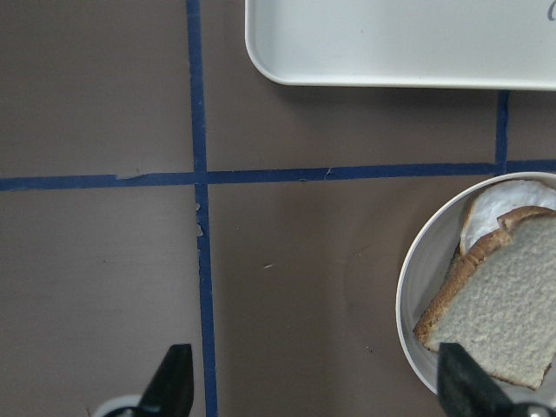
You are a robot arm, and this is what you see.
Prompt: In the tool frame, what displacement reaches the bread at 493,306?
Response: 145mm to the right; 30mm down; 139mm forward

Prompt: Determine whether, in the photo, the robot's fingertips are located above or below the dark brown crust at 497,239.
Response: below

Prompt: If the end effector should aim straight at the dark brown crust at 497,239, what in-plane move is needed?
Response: 140mm to the right; 22mm up

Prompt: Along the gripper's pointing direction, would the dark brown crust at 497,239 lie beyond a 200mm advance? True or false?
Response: false

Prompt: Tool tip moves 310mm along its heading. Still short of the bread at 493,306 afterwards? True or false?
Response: false

